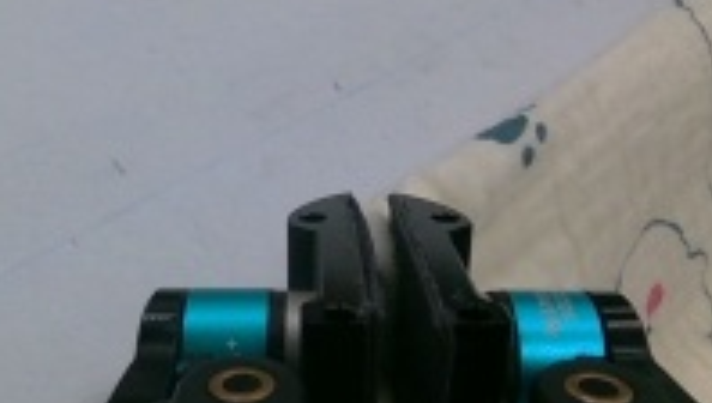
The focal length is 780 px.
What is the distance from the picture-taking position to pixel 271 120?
8.00 inches

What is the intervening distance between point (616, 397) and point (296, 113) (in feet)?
0.481

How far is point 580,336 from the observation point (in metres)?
0.081

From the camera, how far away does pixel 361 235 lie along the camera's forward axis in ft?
0.322

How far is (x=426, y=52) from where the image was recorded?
9.20 inches

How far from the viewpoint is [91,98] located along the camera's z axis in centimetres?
19.5

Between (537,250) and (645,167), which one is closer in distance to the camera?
(537,250)

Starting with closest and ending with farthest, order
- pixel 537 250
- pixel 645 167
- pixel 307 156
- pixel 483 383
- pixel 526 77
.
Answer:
pixel 483 383 → pixel 537 250 → pixel 645 167 → pixel 307 156 → pixel 526 77

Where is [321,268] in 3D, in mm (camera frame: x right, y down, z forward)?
(-4, 8, 89)

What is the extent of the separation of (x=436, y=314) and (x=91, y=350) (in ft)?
0.312

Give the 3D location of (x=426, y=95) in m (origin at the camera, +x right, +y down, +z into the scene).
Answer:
(0.019, -0.029, 0.222)

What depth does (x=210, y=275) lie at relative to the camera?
6.66 inches

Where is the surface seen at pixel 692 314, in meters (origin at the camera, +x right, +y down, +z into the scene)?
(0.078, 0.027, 0.188)

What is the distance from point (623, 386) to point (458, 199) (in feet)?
0.201

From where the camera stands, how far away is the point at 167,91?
0.203m

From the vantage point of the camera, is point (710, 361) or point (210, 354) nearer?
point (210, 354)

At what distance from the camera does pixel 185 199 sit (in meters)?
0.181

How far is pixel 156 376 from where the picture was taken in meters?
0.078

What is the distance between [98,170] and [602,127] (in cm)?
11.2

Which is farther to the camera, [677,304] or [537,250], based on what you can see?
[677,304]

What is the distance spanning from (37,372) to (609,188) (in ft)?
0.390

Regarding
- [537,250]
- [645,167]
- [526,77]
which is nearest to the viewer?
[537,250]

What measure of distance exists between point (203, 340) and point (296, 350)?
1.0cm
